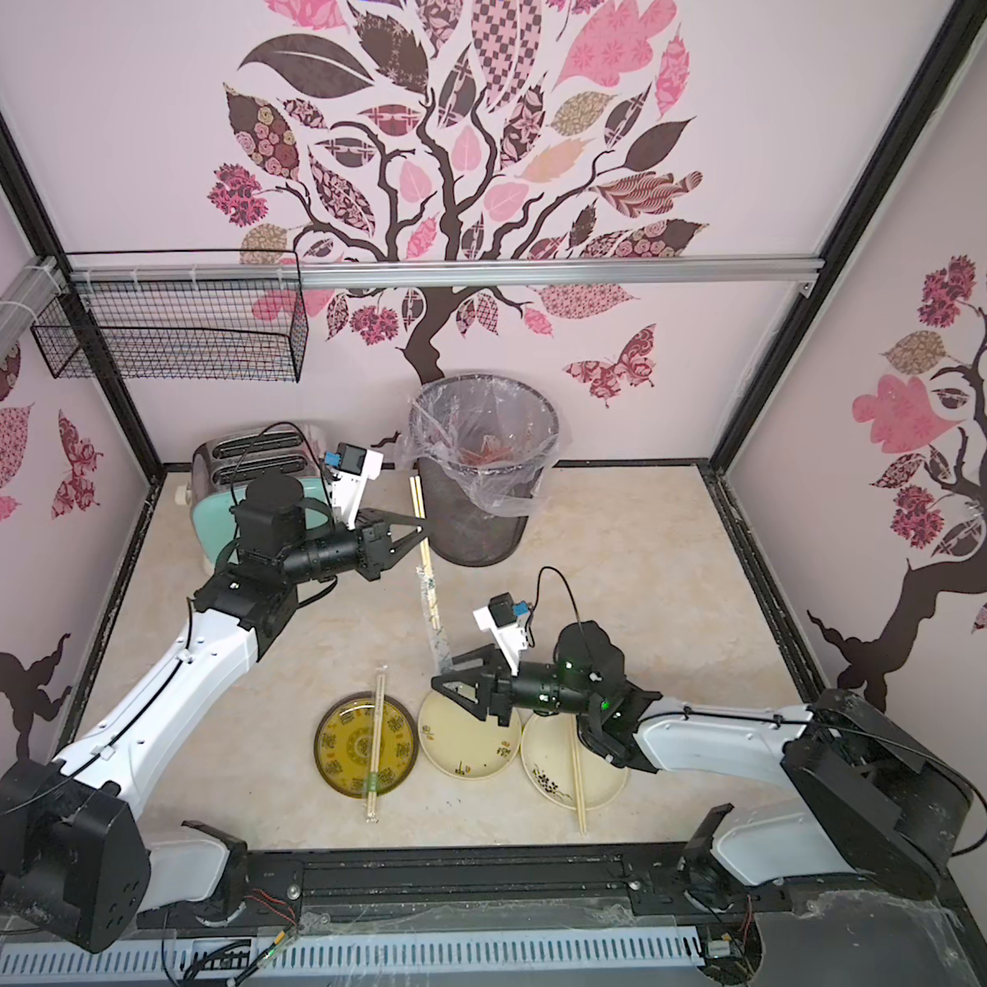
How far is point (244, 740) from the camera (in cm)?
88.6
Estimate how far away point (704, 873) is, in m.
0.659
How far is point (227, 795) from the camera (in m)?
0.831
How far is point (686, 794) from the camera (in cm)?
82.9
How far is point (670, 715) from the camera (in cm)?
61.4
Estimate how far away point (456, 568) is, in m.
1.077
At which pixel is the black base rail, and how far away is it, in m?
(439, 882), 0.766 m
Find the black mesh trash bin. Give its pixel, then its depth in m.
(483, 444), 1.094 m
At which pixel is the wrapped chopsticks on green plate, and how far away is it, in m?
(379, 708), 0.884 m
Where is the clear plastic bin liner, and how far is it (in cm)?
(496, 436), 107.0 cm
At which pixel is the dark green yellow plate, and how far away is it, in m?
(345, 733), 0.883 m
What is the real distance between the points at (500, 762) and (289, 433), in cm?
61.9
